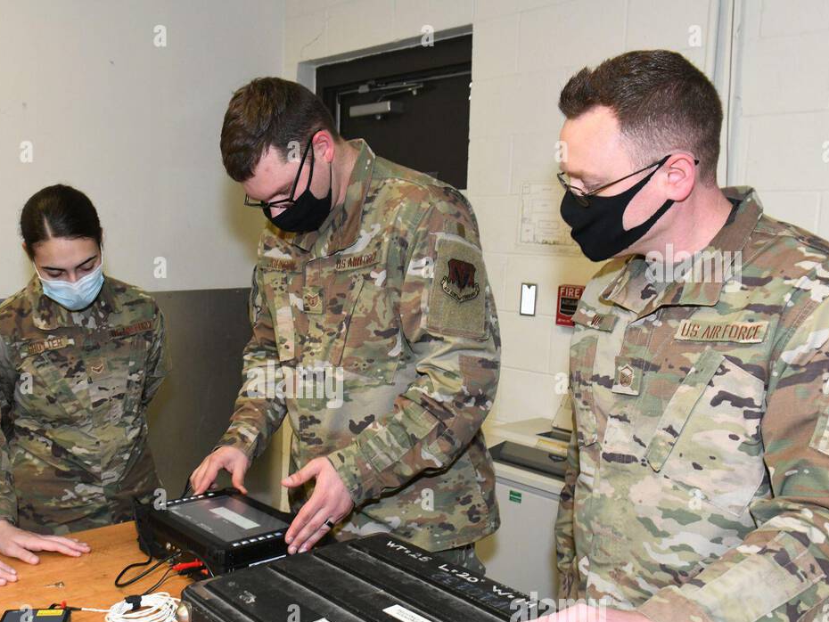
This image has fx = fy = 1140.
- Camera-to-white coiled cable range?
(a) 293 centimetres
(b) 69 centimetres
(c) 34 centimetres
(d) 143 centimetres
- (d) 143 centimetres
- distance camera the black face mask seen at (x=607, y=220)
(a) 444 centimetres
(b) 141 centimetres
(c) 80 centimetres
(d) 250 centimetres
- (b) 141 centimetres
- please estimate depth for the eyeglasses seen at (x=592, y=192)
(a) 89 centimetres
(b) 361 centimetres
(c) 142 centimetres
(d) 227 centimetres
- (c) 142 centimetres
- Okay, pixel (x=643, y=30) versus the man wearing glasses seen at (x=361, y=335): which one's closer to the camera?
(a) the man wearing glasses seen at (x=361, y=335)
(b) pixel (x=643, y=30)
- (a) the man wearing glasses seen at (x=361, y=335)
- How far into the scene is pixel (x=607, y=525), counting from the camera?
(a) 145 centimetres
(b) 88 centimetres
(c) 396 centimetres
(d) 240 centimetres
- (a) 145 centimetres
